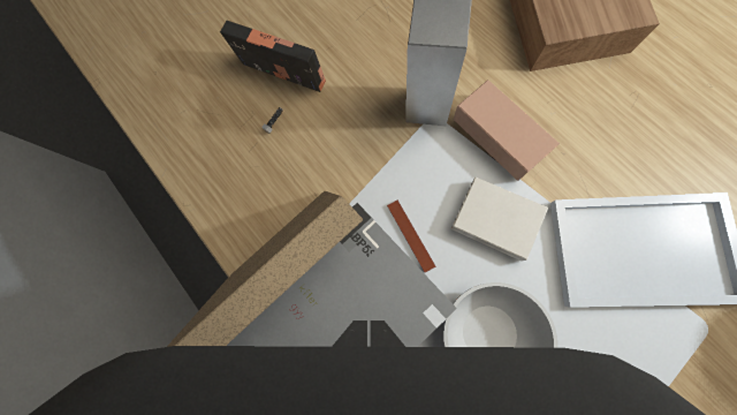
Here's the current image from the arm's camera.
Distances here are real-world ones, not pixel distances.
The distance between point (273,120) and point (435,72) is 6.7 inches.
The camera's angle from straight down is 14 degrees.
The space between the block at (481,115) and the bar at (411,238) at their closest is 3.6 inches.
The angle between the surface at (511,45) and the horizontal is 0 degrees.
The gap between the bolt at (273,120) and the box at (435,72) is 4.7 inches.
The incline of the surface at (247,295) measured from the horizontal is 22 degrees.
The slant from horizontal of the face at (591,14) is 0 degrees.
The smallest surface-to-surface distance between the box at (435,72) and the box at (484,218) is 2.3 inches.
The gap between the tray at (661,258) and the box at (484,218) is 0.3 inches.
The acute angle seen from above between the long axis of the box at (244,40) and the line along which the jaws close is 23 degrees.
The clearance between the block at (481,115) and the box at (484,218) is 0.7 inches.
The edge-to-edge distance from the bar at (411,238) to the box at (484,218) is 1.1 inches.
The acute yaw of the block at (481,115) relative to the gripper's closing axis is 49 degrees.
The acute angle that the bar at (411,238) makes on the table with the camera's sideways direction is 62 degrees.
